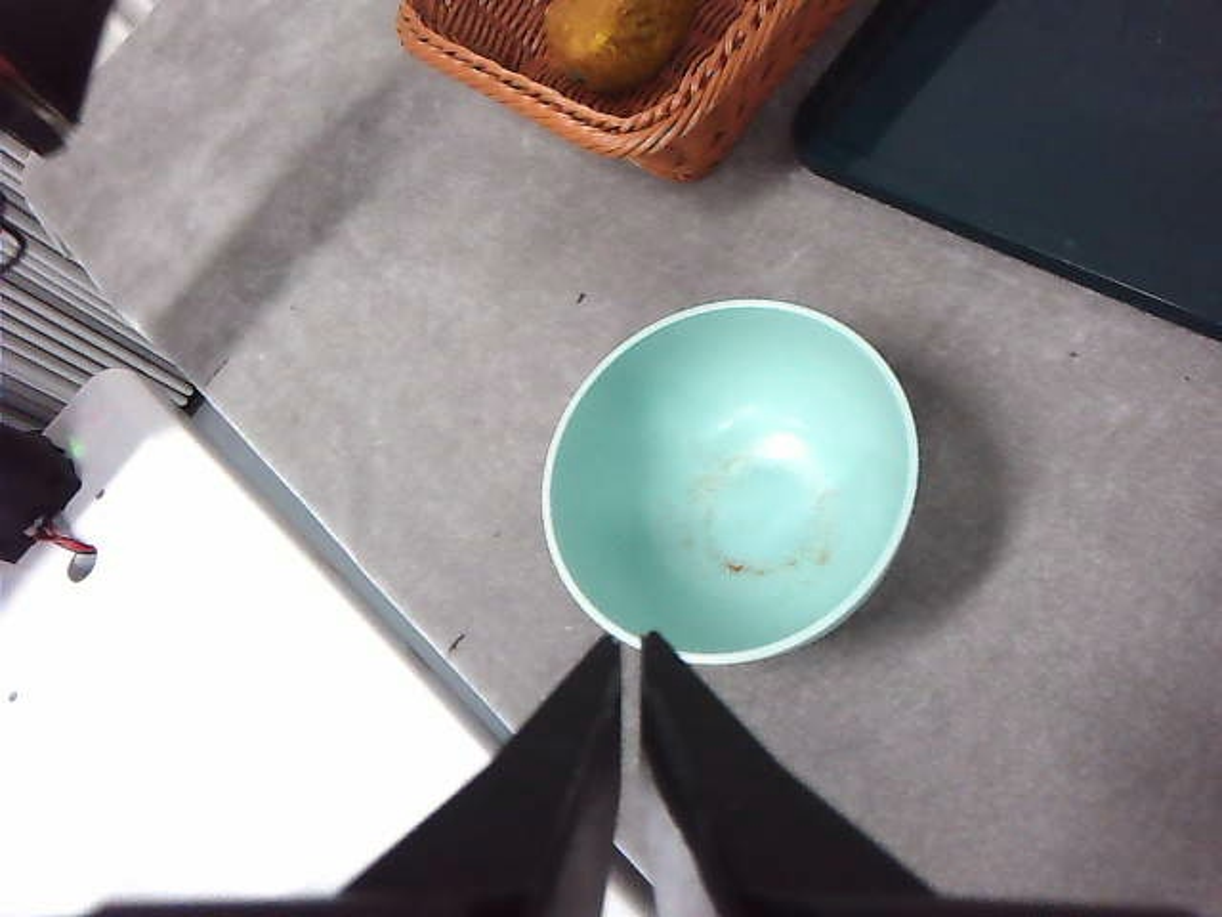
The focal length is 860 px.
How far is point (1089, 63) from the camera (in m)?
0.327
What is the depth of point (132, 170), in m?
0.563
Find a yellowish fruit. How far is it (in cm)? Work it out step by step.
Position in the image: (617, 33)
Edges: (547, 46), (678, 46)
Span in the image = 678 - 547 = 131 px
Actual span ≈ 6.0 cm
Distance from the camera = focal length × actual span / span in the image = 860 × 6.0 / 131 = 39.4 cm
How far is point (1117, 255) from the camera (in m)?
0.296
